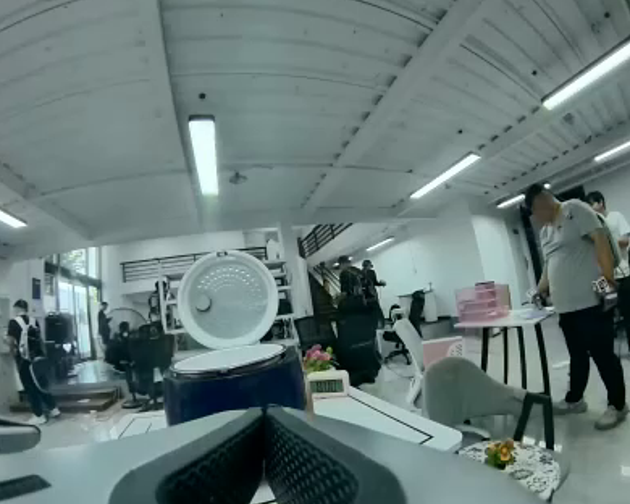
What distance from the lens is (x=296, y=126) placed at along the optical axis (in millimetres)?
2486

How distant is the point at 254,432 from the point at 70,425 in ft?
11.660

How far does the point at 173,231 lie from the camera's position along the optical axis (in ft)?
11.750

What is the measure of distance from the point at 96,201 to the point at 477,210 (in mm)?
6520

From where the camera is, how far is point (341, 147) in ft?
9.939

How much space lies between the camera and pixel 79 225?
2690 millimetres

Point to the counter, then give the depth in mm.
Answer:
(398, 422), 465 mm

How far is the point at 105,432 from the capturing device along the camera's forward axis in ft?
4.919

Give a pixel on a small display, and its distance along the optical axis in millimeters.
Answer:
(328, 383), 698 millimeters

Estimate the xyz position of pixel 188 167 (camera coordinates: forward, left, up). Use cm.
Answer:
(245.3, 137.6, 99.3)

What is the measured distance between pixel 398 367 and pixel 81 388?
4.831 meters

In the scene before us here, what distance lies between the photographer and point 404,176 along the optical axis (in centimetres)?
394.7

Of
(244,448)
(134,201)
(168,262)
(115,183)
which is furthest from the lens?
(168,262)

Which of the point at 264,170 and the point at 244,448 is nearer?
the point at 244,448

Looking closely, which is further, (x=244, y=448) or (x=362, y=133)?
(x=362, y=133)

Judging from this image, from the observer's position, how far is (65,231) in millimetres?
2528

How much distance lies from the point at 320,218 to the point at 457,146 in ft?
8.176

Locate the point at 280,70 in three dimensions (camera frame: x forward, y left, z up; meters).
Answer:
(1.775, 0.225, 1.485)

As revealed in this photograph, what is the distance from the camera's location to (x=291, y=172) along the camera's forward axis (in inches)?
129.53
